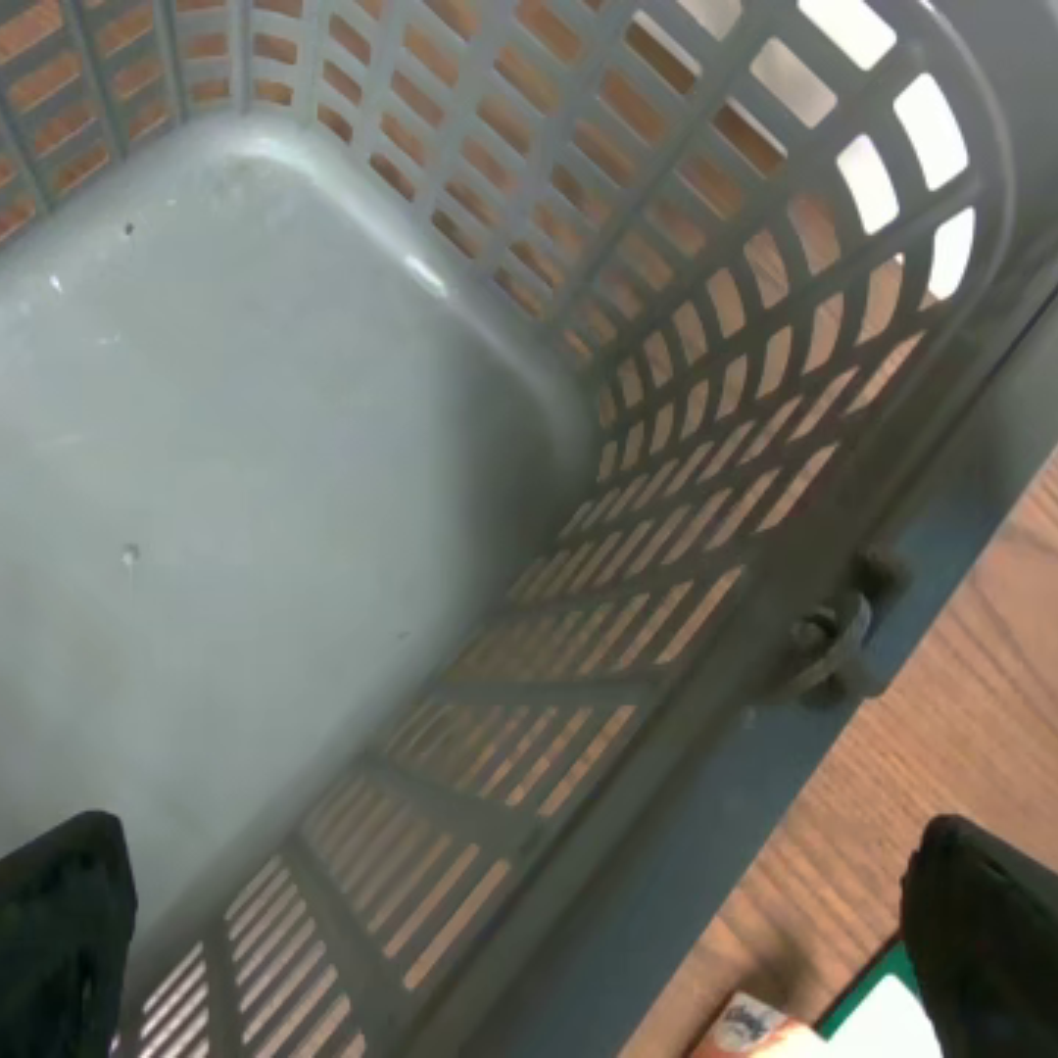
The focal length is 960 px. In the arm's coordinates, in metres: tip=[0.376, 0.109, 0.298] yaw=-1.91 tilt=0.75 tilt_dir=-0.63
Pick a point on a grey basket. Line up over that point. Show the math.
Grey basket: at (371, 527)
Spot straight below the gripper: (313, 802)
Gap right in the picture ~ 0.017 m
Gap up in the picture ~ 0.108 m
Picture right, in the arm's axes = (cos(yaw), sin(yaw)) = (cos(-1.91), sin(-1.91)) = (-0.333, -0.943)
Picture up, in the arm's axes = (-sin(yaw), cos(yaw)) = (0.943, -0.333)
Move = gap right * picture right + gap up * picture up = 0.017 * (-0.333, -0.943) + 0.108 * (0.943, -0.333) = (0.096, -0.052) m
New position = tip + move = (0.376, 0.109) + (0.096, -0.052) = (0.472, 0.057) m
Distance to move = sqrt(0.096**2 + (-0.052)**2) = 0.109 m
Lined up already (within 0.02 m)? 0.109 >= 0.02, so no
